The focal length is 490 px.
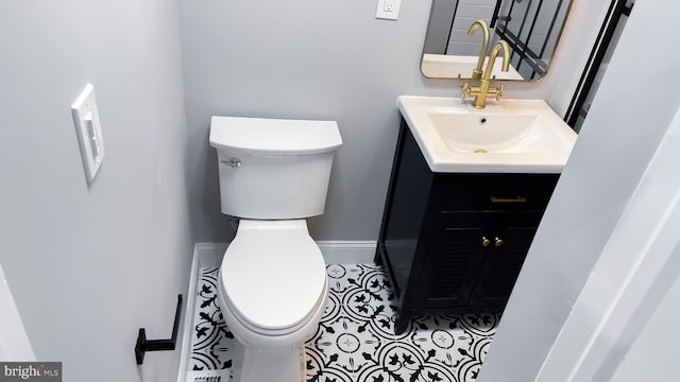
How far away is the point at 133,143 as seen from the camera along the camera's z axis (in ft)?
3.32

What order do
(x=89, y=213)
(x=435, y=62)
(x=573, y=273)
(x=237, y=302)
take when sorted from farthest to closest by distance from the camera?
(x=435, y=62), (x=237, y=302), (x=89, y=213), (x=573, y=273)

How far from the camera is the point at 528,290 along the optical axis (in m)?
0.67

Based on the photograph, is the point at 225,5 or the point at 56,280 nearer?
the point at 56,280

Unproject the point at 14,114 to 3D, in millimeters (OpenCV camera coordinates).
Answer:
(-334, -79, 501)

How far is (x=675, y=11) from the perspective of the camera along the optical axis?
449 millimetres

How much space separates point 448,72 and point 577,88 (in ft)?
1.64

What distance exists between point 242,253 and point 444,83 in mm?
990

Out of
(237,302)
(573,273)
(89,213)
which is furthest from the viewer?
(237,302)

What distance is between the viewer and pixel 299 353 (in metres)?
1.73

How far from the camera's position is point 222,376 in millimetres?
1761

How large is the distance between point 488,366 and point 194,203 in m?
1.50

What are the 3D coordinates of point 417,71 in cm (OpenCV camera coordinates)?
(29, -45, 183)

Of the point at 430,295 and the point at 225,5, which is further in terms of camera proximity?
the point at 430,295

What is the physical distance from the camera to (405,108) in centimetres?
182

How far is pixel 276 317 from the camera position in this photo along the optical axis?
1.46 m

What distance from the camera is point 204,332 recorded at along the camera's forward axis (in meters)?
1.93

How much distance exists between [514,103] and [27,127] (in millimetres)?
1791

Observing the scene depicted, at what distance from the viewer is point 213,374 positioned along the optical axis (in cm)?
177

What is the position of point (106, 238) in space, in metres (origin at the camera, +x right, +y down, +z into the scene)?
(-0.39, 0.08, 0.82)

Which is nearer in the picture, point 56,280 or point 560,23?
point 56,280

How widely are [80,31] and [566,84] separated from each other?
5.79 feet

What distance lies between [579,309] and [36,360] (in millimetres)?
604
